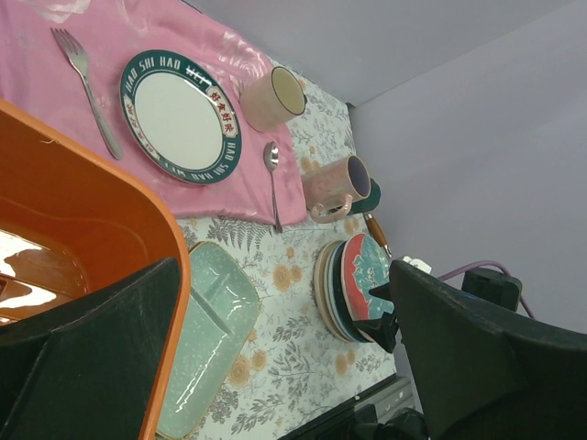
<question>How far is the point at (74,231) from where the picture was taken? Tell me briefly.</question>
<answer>Maybe 31.4 cm.</answer>
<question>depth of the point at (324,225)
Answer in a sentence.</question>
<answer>It's about 75.7 cm away.</answer>
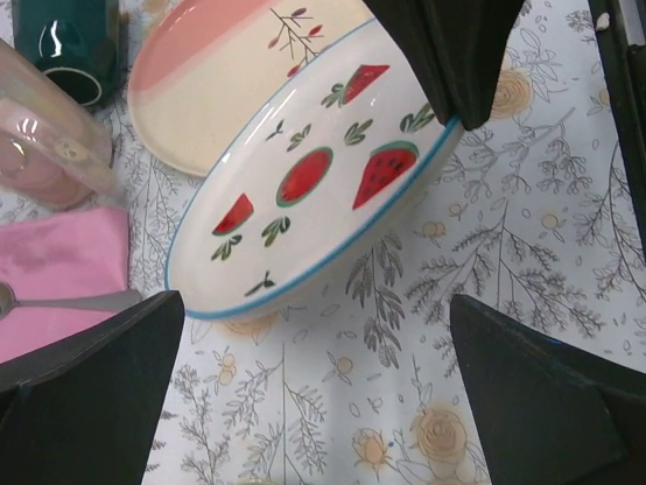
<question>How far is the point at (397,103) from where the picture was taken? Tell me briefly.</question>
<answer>Maybe 21.7 cm.</answer>
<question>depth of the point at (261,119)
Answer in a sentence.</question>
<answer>It's about 28.8 cm away.</answer>
